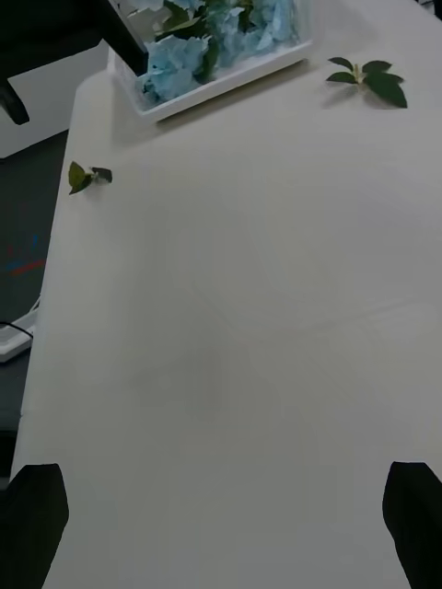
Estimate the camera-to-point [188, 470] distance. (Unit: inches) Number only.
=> 13.8
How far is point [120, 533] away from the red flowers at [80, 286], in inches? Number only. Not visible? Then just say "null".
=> null
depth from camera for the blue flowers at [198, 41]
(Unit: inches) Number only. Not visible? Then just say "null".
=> 25.4
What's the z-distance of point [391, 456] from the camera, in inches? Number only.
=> 11.8
